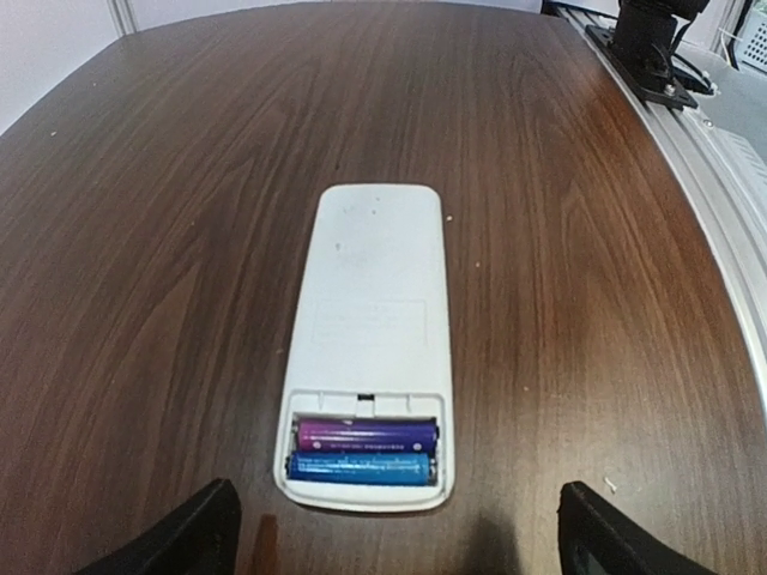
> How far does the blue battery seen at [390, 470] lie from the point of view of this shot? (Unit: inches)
Somewhere near 4.4 in.
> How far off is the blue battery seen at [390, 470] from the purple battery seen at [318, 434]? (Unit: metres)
They're about 0.025 m apart.
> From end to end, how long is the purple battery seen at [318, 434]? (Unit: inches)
1.7 in.
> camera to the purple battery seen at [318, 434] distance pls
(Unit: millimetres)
Around 118 mm.
